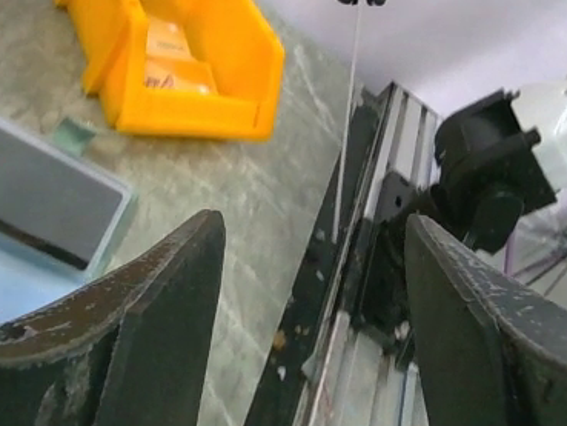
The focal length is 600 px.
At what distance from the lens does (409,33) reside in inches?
26.75

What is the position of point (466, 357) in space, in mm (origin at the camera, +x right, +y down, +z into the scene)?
(29, 22, 94)

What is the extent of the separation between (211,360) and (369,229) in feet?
0.67

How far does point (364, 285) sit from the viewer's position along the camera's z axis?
17.41 inches

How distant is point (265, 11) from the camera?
0.64 m

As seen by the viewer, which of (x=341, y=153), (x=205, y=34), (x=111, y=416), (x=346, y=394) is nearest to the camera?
(x=111, y=416)

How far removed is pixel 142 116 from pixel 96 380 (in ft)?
1.03

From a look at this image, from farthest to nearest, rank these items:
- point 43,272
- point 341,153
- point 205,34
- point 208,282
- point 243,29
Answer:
point 341,153
point 205,34
point 243,29
point 43,272
point 208,282

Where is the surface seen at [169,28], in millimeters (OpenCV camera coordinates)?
(-92, -150, 485)

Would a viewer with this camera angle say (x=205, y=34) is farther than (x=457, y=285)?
Yes

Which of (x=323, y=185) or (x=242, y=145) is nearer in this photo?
(x=242, y=145)

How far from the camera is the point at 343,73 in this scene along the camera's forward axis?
65.8 centimetres

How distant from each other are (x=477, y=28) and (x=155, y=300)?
651 millimetres

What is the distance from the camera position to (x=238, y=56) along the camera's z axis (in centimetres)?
45.7

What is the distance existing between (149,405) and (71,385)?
1.16 inches

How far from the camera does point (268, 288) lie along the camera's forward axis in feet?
1.30

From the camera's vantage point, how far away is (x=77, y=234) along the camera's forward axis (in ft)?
1.04

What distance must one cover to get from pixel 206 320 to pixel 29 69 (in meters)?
0.32

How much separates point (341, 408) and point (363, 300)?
8.3cm

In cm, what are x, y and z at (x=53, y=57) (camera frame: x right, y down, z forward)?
(-15.6, -10.6, 40.9)

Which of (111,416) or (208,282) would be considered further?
(208,282)

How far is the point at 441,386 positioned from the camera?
0.11 m

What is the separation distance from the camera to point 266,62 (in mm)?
435
